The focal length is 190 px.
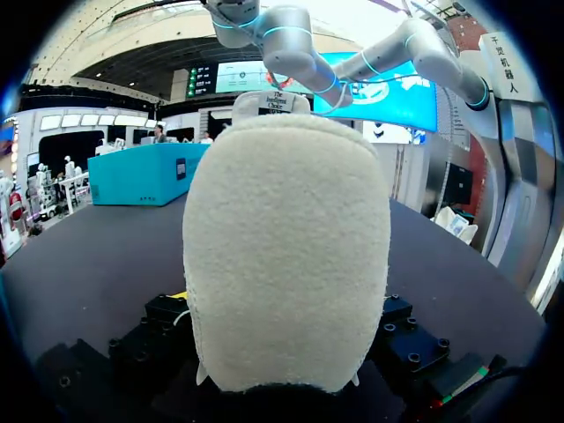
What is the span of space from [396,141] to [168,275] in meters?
4.059

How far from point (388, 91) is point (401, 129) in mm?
2435

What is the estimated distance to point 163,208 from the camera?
1.130 ft

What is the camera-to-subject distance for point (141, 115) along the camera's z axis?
4558mm

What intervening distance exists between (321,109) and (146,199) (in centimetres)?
145.9

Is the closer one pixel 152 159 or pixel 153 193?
pixel 152 159

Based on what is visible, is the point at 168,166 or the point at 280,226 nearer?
the point at 280,226

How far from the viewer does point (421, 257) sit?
0.675 ft

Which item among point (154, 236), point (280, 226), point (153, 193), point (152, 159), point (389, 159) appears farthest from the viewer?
point (389, 159)

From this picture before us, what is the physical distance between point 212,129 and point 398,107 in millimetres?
5783

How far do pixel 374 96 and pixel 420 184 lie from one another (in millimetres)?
1022

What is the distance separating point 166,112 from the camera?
502.4cm

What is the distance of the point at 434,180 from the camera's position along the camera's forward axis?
1339 mm

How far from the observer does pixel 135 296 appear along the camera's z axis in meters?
0.120

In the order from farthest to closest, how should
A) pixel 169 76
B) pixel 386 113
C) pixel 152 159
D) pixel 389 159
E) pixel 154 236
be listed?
pixel 169 76, pixel 389 159, pixel 386 113, pixel 152 159, pixel 154 236

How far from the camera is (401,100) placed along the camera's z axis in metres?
0.986

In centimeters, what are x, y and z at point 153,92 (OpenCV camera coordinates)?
(-454.7, -446.0, 440.9)

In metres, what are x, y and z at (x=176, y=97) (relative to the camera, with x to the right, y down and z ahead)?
(-3.652, -4.187, 4.838)

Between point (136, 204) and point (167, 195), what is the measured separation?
92 millimetres

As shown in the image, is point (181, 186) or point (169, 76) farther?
point (169, 76)

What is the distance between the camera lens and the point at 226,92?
486.1 cm

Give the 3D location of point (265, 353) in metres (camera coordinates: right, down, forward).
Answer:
(-0.004, 0.034, 0.037)

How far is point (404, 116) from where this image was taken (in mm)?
1015
